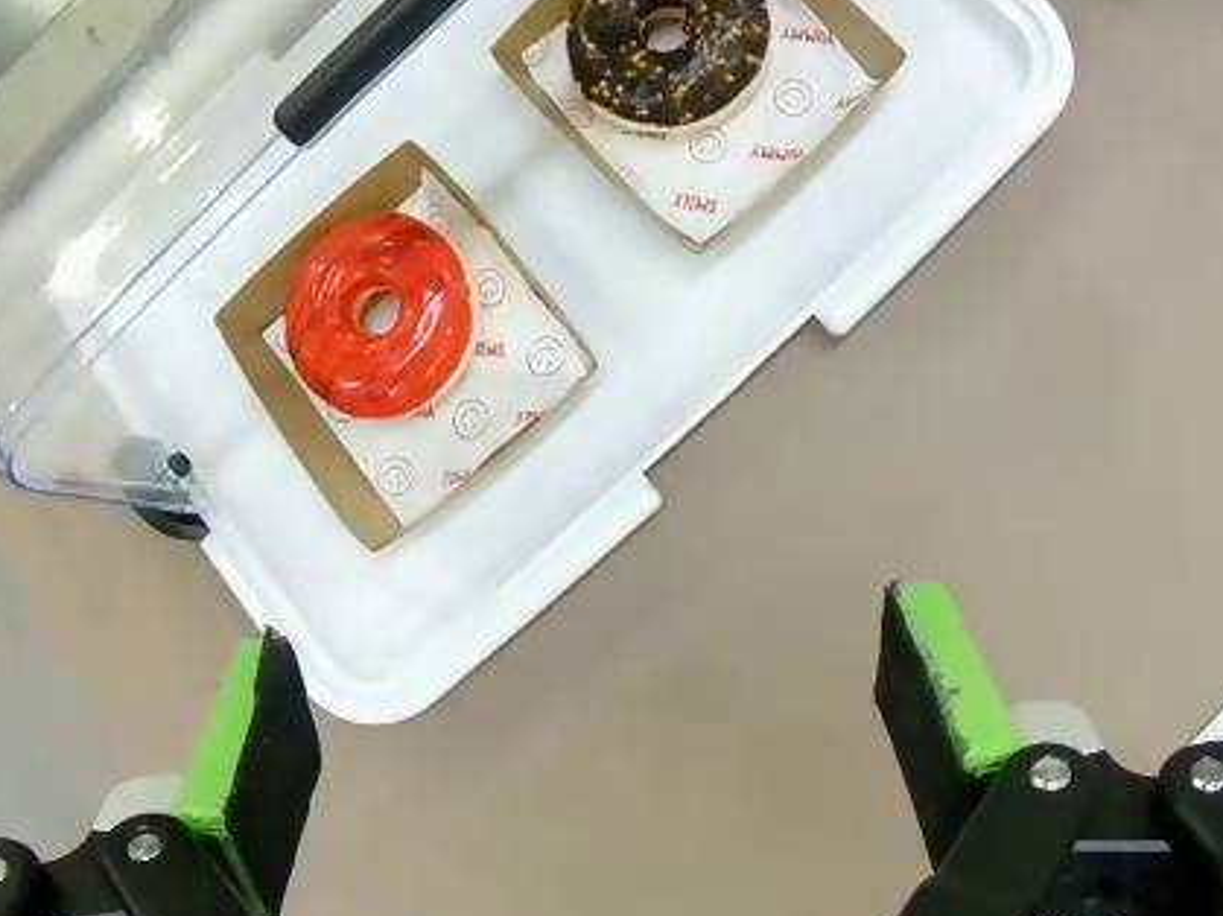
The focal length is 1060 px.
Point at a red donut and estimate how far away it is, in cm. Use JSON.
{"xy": [389, 374], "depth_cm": 46.5}
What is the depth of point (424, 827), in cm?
45.7
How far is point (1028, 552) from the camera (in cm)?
40.6
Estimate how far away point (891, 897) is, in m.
0.393
